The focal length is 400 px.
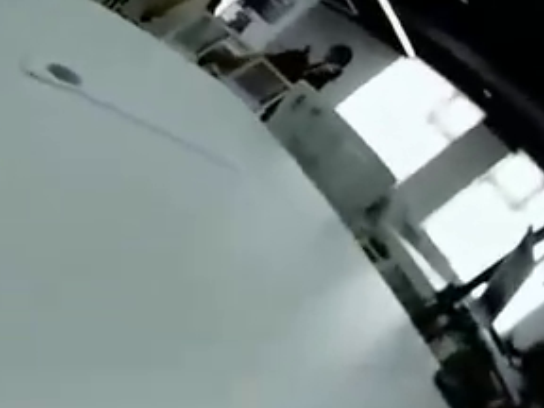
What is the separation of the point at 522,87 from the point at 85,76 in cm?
426.2

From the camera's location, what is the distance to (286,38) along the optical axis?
5.915 meters

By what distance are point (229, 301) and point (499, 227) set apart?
436.1cm

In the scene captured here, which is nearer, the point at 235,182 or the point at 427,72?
the point at 235,182

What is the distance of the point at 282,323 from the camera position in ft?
1.040

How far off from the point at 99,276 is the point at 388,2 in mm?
4854

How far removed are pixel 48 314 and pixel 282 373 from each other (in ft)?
0.557

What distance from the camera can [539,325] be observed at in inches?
127.62

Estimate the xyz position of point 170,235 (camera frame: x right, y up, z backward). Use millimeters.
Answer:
(-73, -21, -285)

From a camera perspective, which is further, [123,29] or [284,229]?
[123,29]

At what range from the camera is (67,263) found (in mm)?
185

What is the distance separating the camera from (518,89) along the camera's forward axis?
349.1cm

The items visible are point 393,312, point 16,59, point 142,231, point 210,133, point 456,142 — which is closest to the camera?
point 142,231

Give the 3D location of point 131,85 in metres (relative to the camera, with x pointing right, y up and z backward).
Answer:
(-0.173, 0.156, -0.468)

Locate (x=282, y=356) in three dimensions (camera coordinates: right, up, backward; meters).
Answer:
(0.007, -0.111, -0.279)

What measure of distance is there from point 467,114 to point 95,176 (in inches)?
194.30

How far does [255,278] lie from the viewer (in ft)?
1.113

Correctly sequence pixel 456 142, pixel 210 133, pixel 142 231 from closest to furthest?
pixel 142 231
pixel 210 133
pixel 456 142

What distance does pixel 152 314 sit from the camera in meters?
0.207

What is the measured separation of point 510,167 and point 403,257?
9.500ft

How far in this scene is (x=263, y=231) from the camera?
441 mm

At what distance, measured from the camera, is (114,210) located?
0.829 feet

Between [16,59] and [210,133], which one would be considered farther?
[210,133]
